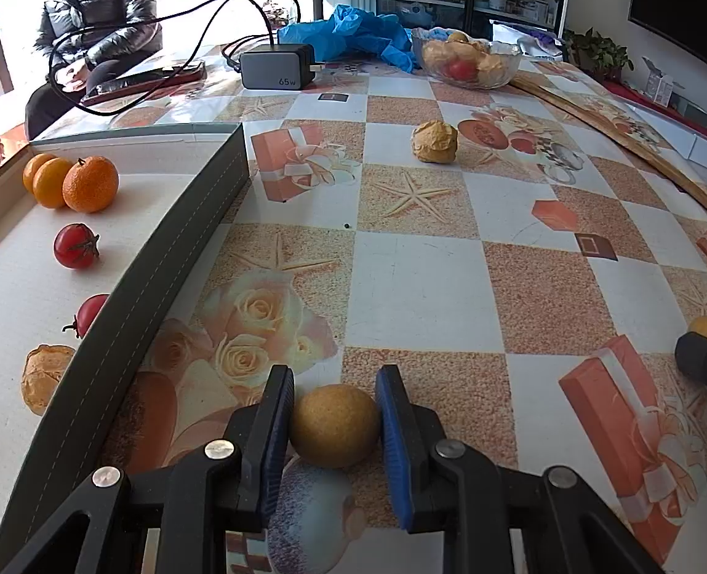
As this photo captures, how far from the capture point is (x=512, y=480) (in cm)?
7.4

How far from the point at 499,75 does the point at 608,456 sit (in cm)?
36.0

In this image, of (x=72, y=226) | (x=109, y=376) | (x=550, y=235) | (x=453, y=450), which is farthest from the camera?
(x=550, y=235)

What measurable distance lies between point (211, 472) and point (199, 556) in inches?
0.88

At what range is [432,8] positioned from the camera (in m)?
1.424

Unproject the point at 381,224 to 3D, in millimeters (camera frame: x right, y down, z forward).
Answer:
(14, -32, 189)

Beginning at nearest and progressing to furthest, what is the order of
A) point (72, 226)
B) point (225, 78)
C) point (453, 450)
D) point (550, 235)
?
point (453, 450) → point (72, 226) → point (550, 235) → point (225, 78)

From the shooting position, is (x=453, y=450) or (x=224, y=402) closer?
(x=453, y=450)

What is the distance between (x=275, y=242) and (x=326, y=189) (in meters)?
0.050

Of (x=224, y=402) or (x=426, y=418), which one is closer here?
(x=426, y=418)

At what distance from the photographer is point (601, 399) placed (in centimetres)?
12.4

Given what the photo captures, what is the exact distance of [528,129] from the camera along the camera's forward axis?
28.5cm

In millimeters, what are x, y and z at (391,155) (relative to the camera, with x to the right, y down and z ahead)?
(25, -86, 237)

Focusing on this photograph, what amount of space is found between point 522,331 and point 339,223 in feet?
0.333

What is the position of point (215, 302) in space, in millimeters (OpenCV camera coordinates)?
(-58, 7, 151)

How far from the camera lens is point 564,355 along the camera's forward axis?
0.455 ft

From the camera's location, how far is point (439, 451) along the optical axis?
79 mm

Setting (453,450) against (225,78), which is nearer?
(453,450)

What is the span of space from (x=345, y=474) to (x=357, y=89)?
327 mm

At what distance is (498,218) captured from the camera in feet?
0.644

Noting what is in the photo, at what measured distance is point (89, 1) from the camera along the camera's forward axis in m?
0.753

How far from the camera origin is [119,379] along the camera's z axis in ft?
0.375

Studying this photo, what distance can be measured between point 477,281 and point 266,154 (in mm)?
158
